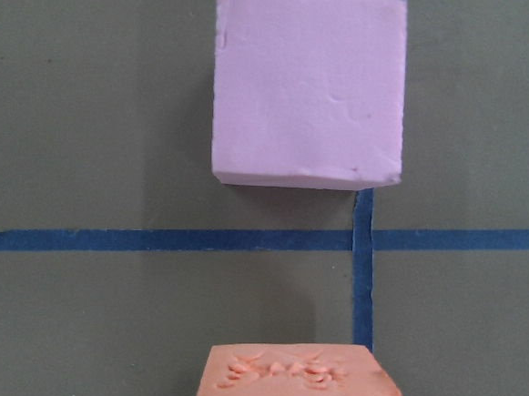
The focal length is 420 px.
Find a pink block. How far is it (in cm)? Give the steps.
Location: (307, 91)
Endpoints: (214, 89), (403, 96)
Size in the image = √((403 - 214)² + (96 - 89)²) = 189 px
Physical size ≈ 6.1 cm
Distance from the camera = focal length · physical size / size in the image = 420 · 6.1 / 189 = 13.6 cm
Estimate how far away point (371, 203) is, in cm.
19.7
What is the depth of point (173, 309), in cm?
19.3
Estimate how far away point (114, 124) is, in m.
0.190
